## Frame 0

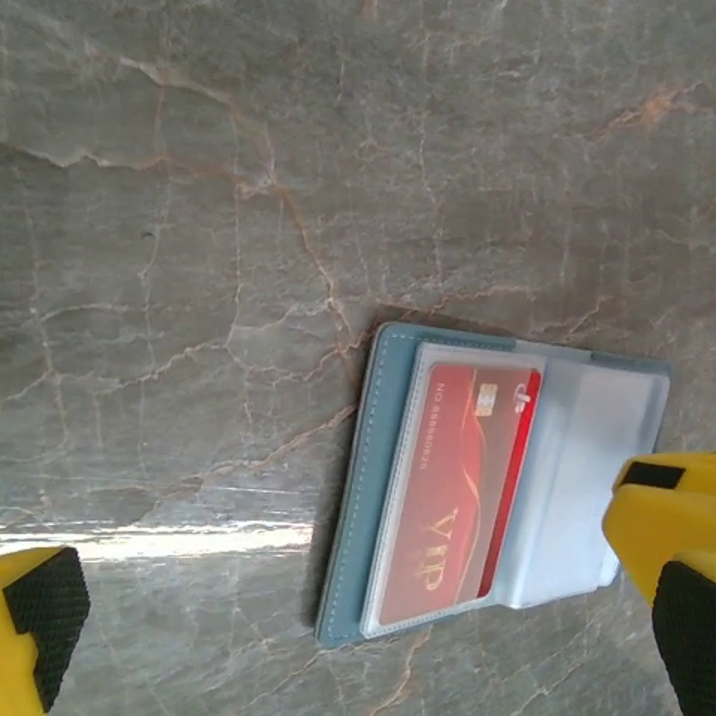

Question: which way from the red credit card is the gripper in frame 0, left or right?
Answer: left

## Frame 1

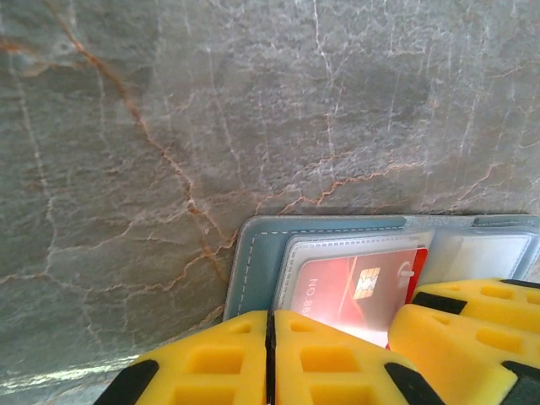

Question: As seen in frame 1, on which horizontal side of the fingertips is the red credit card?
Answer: right

